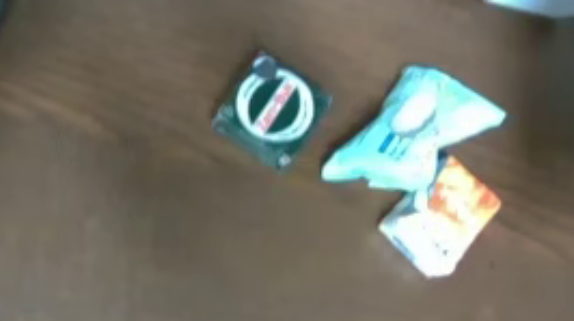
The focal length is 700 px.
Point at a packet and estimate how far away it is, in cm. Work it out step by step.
Location: (436, 113)
Endpoints: (374, 188), (462, 84)
Apparent span = sqrt((462 - 374)^2 + (188 - 84)^2) = 136 px
Physical span ≈ 9.9 cm
Distance = focal length * physical span / apparent span = 700 * 9.9 / 136 = 51.0 cm
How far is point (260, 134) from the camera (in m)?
0.488
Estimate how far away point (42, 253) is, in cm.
47.1
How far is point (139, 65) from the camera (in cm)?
51.4
